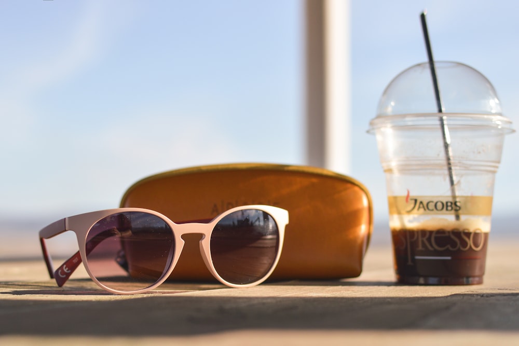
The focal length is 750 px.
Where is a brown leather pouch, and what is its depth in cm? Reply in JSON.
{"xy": [289, 188], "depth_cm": 51.3}
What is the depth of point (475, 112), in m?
0.496
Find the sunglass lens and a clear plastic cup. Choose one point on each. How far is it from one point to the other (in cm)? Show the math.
Sunglass lens: pixel (130, 250), depth ≈ 46.8 cm
Clear plastic cup: pixel (439, 170), depth ≈ 48.9 cm
Gap in the image plane ≈ 20.3 cm
Depth gap = 48.9 - 46.8 = 2.1 cm
Total distance = √(gap in the image plane² + depth gap²) = √(20.3² + 2.1²) = 20.4 cm
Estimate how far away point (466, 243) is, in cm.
48.1
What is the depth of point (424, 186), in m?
0.489
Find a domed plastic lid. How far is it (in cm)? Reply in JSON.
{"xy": [452, 94], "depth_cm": 49.7}
